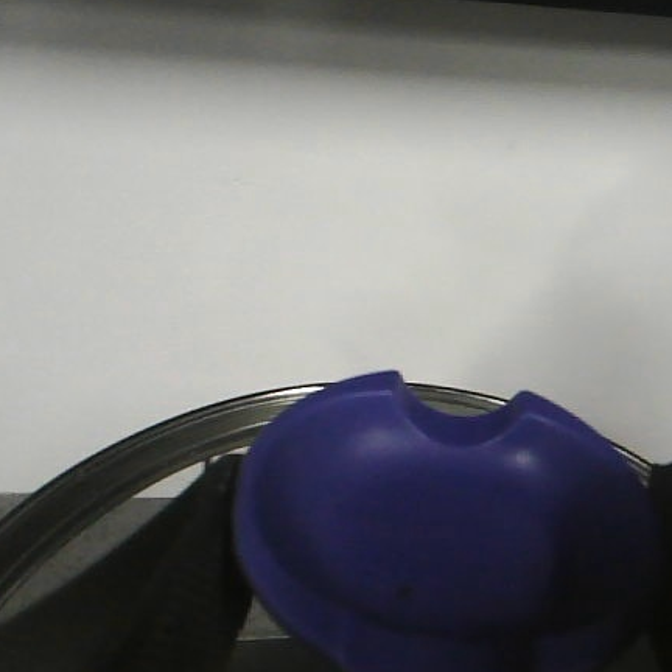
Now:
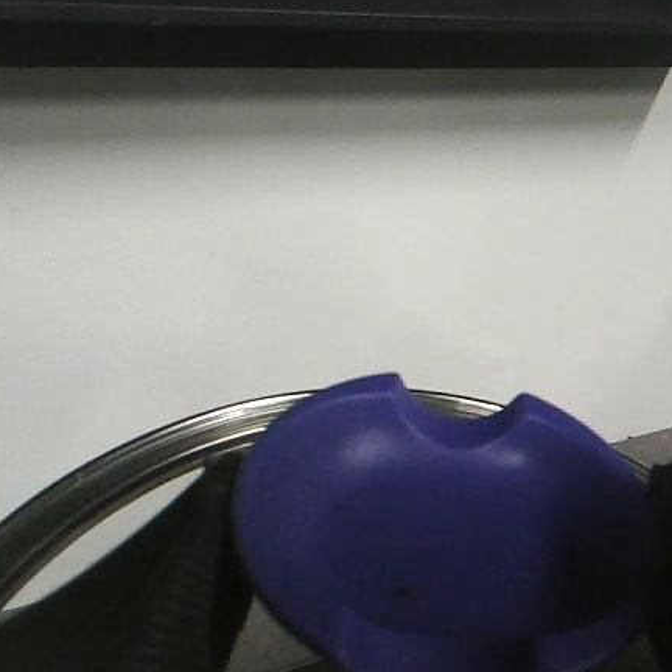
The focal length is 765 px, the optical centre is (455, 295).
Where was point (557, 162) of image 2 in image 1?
out of view
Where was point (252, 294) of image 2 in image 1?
out of view
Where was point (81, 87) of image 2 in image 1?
[604, 37]
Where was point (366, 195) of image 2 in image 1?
out of view
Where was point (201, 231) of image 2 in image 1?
[663, 188]
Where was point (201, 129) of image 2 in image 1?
out of view
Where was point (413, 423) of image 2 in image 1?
moved
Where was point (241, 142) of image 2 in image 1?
out of view
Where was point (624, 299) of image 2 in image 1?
out of view
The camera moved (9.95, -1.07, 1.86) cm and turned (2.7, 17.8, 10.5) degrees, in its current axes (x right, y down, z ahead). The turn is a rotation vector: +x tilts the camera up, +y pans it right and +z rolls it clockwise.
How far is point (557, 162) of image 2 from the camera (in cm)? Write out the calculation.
Match in image 1: out of view, so can't triangulate
Depth by eye ≈ 47.4 cm
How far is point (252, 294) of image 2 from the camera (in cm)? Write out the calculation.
Match in image 1: out of view, so can't triangulate
Depth by eye ≈ 41.7 cm
